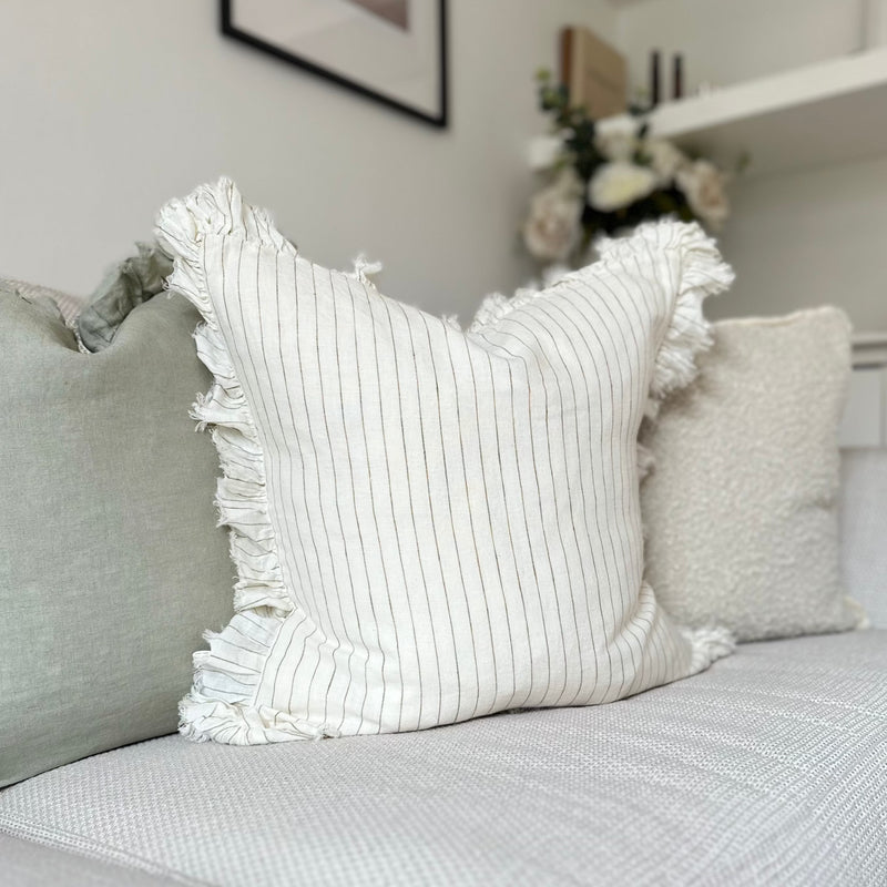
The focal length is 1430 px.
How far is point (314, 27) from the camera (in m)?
1.98
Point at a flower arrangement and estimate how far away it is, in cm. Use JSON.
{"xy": [610, 180], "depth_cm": 230.1}
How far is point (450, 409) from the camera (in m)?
1.30
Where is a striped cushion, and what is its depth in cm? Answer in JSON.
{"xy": [428, 481], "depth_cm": 129.0}
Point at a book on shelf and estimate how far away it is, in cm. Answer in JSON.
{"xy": [592, 72], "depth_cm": 256.5}
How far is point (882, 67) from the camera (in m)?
2.11
